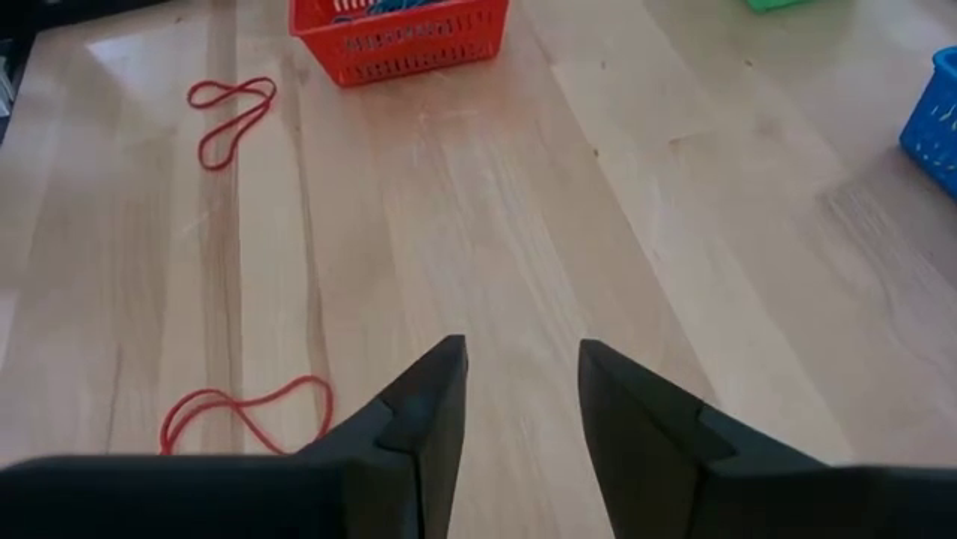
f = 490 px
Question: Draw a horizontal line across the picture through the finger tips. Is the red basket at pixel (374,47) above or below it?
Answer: above

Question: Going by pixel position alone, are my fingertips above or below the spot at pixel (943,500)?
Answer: above

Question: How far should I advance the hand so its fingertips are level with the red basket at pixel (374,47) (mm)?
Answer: 271

